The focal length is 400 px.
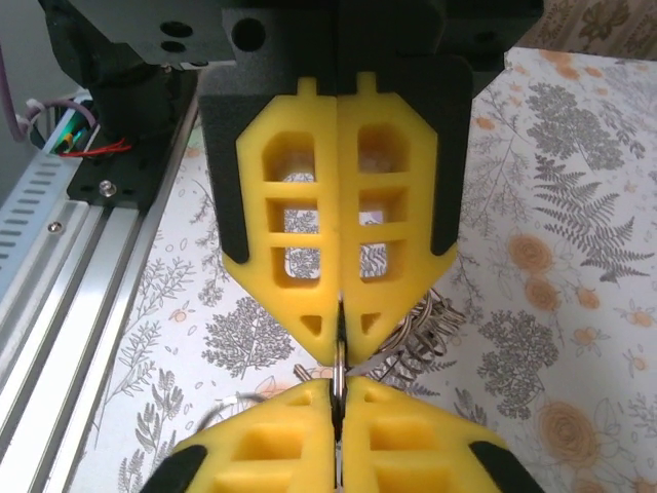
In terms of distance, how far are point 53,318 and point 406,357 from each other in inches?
9.96

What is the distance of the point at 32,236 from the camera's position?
0.317m

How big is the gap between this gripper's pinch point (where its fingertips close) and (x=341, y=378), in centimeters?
1.0

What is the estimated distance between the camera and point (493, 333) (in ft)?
0.997

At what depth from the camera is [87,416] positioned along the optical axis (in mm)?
249

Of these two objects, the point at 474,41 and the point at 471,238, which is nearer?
the point at 474,41

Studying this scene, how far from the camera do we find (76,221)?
329 millimetres

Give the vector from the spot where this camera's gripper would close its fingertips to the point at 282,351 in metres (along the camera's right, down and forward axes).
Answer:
(-0.035, 0.039, 0.189)

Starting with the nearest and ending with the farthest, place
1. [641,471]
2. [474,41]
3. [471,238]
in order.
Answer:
[474,41] < [641,471] < [471,238]

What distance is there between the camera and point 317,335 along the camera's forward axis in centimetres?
9.3

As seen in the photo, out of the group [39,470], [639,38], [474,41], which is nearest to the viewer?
[474,41]

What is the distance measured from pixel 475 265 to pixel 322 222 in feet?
0.932

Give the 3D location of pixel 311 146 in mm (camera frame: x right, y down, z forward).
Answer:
(-4, -20, 81)

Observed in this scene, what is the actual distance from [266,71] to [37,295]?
1.001 ft

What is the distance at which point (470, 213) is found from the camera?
14.64 inches

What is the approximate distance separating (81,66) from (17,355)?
0.678ft

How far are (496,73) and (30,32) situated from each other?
562 millimetres

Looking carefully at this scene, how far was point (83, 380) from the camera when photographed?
261 mm

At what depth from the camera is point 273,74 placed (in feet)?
0.242

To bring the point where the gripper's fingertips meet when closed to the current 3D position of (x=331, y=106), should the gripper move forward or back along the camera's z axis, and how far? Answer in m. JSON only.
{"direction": "back", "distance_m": 0.018}

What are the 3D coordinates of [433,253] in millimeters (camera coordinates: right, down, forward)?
(22, 2, 87)

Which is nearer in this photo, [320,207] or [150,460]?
[320,207]

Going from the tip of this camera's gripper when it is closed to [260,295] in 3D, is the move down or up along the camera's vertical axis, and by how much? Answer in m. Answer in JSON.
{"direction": "up", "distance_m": 0.025}

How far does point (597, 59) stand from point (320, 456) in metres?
0.692

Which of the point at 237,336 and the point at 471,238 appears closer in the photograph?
the point at 237,336

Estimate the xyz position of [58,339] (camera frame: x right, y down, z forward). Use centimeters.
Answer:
(-19.0, 6.5, 27.5)

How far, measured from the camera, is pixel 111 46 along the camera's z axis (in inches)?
11.23
